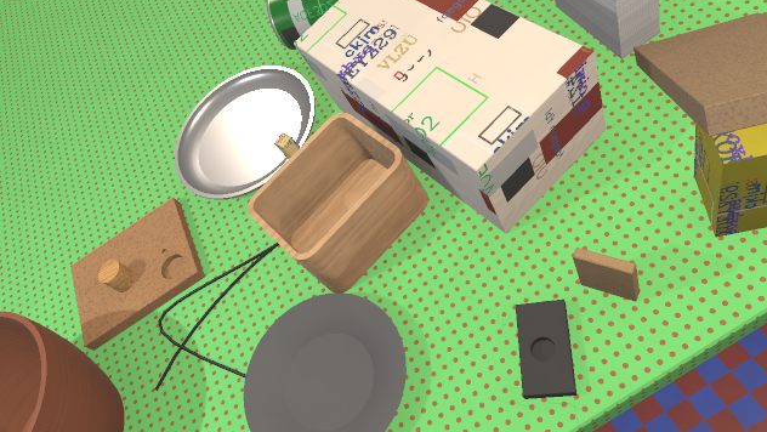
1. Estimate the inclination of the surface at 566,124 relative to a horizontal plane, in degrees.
90 degrees.
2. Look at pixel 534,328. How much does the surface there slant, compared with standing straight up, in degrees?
90 degrees.
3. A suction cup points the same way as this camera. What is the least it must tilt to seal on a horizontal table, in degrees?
37 degrees.
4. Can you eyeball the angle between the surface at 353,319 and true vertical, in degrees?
69 degrees.
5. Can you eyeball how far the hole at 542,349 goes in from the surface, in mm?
7 mm.
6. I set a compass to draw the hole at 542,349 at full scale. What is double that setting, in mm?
18 mm.
